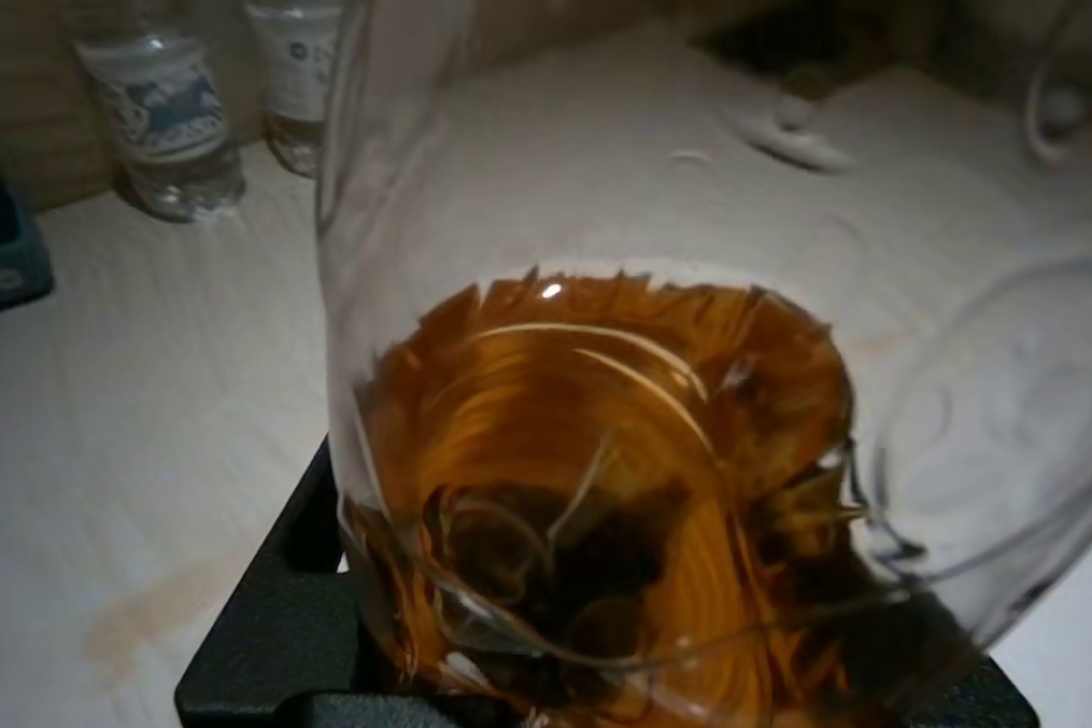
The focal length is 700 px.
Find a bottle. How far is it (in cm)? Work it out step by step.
Pixel: (140, 52)
Opposite edges: (107, 123), (215, 78)
Span in the image = √((215 - 107)² + (123 - 78)²) = 117 px
Actual span ≈ 6.3 cm
Depth = focal length × actual span / span in the image = 700 × 6.3 / 117 = 37.7 cm
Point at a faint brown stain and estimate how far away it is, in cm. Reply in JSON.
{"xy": [131, 623], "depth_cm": 27.0}
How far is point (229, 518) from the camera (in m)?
0.30
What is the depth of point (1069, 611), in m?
0.28
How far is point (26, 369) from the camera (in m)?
0.35
